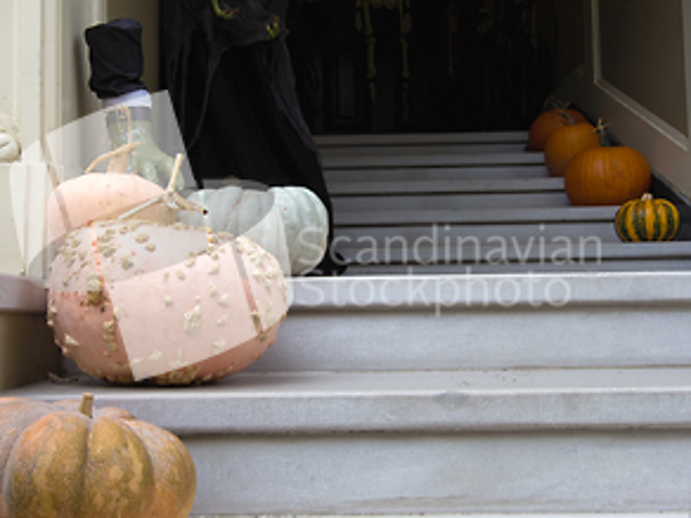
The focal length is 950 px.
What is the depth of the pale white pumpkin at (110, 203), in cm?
177.1
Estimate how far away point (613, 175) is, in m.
3.96
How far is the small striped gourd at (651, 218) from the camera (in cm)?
350.4
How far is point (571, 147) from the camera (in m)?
4.45
